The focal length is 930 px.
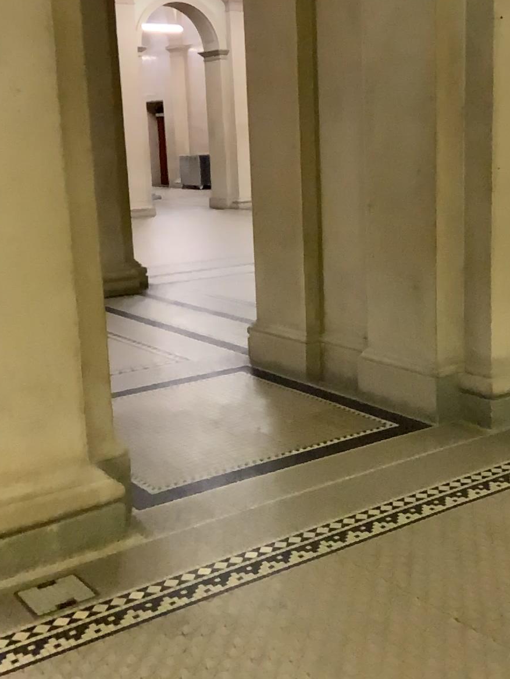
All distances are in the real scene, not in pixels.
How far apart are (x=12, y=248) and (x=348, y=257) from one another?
2.26 m

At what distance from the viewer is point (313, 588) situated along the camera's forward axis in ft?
9.68

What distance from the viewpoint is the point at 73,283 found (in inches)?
129

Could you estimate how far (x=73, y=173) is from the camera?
127 inches

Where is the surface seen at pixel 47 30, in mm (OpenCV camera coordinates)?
(-683, -1019, 3053)

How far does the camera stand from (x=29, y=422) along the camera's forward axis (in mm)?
3268

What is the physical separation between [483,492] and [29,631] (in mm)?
1810

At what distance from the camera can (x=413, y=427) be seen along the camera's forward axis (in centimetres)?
450

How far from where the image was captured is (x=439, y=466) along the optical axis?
12.9ft

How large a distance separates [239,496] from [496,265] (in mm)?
1731

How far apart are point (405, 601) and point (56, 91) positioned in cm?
199

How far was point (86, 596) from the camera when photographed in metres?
2.97

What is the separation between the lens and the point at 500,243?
14.6ft

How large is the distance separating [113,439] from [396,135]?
2104mm

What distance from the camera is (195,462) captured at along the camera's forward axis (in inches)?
164

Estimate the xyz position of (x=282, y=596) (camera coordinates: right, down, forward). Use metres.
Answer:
(0.09, 0.80, 2.91)

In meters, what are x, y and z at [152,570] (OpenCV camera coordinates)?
(-0.34, 0.77, 3.13)
